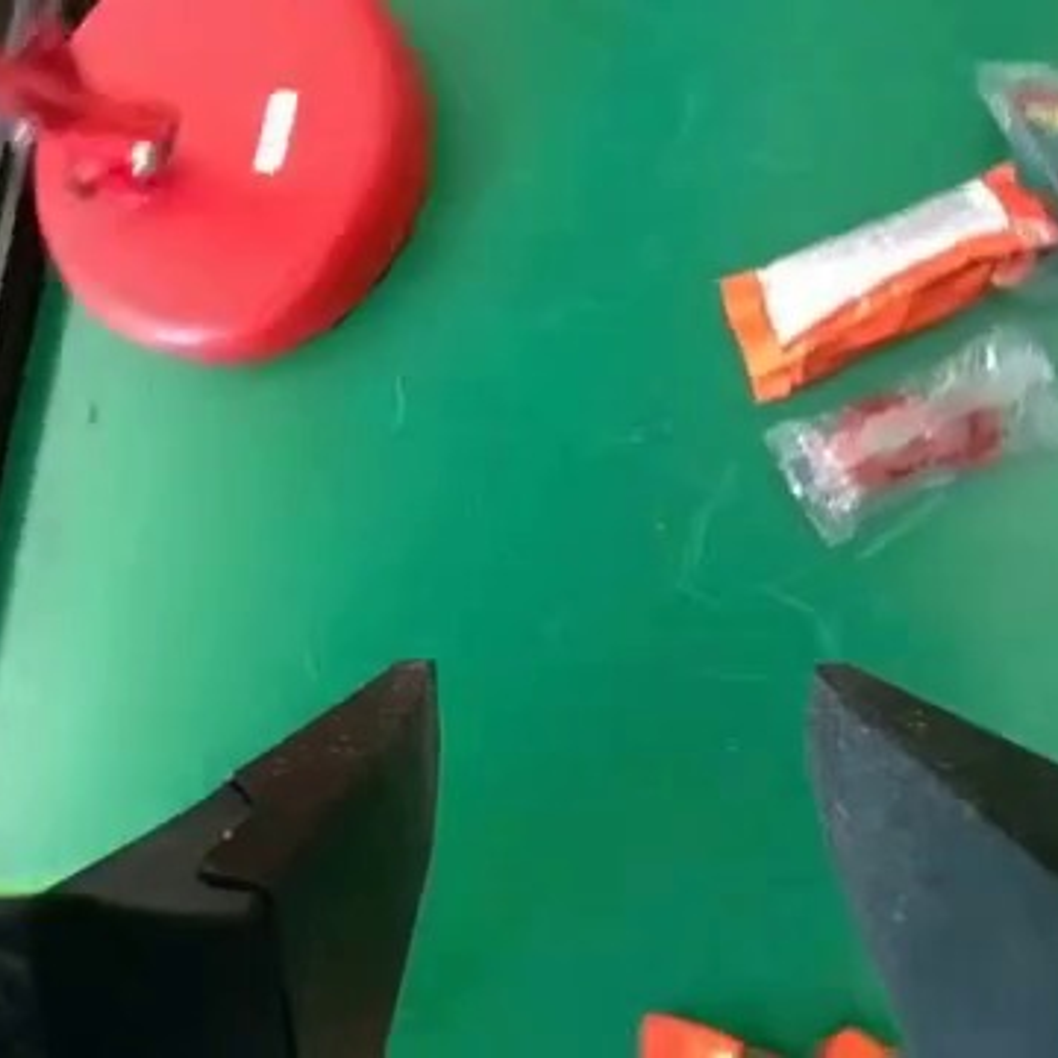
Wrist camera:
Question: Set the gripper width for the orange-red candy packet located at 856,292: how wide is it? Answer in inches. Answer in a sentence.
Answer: A grasp on the orange-red candy packet located at 856,292 requires a jaw opening of about 1.3 inches.

